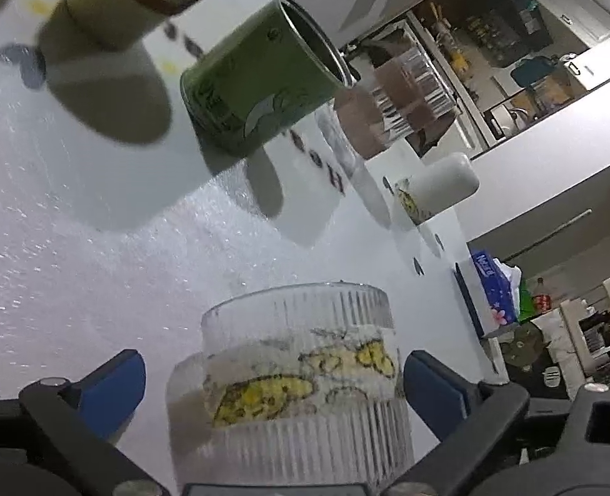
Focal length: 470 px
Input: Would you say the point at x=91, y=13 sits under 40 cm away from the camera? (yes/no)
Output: Yes.
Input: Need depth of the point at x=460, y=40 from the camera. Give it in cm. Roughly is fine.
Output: 317 cm.
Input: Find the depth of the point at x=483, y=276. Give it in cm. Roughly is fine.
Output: 63 cm.
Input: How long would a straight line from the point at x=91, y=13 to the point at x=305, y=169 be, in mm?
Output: 211 mm.
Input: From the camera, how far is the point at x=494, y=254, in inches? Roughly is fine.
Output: 79 in.
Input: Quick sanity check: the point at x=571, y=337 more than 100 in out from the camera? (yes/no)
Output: No.
